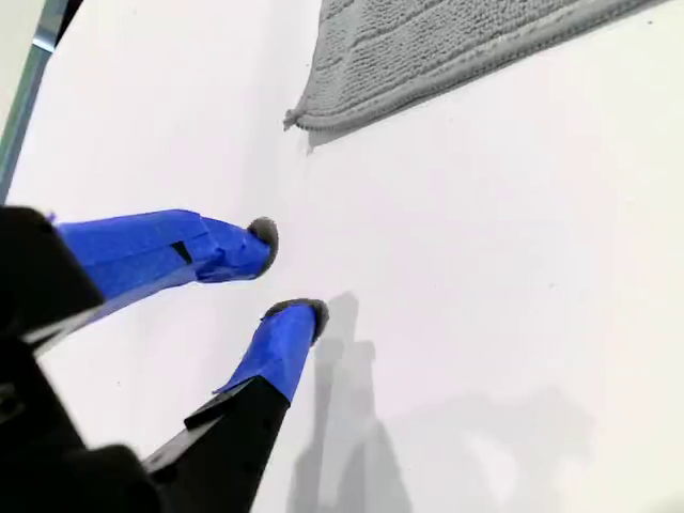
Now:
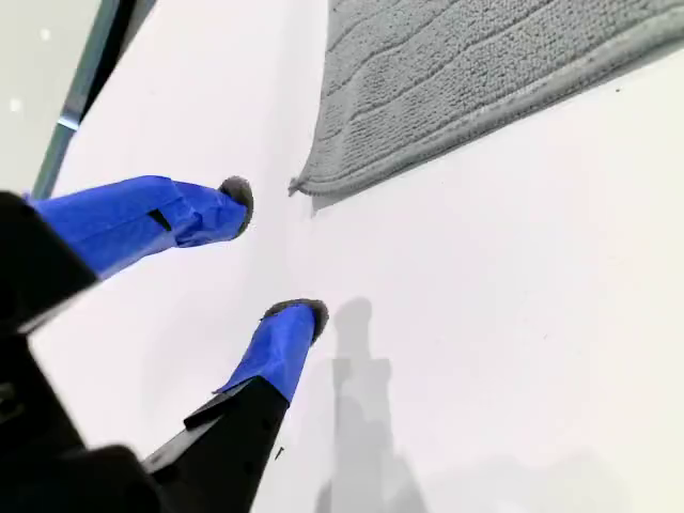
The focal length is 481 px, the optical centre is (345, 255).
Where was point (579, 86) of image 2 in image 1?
[609, 16]
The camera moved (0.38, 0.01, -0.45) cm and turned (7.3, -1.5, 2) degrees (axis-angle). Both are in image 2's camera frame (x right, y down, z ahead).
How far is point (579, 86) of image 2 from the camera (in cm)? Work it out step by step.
In image 1: (609, 16)
Lens distortion: small
Corrected for the turn = (609, 16) rotated by (-7.3, 1.5, -2) degrees = (604, 77)
Disparity in x = 604 - 579 = 25 px
Pixels from centre = 604 - 345 = 259 px
Depth = (focal length · move right - pixels from centre · move ahead) / disparity = (481 · 0.38 - 259 · (-0.45)) / 25 = (182.78 - (-116.55)) / 25 = 299.33 / 25 = 12.0 cm
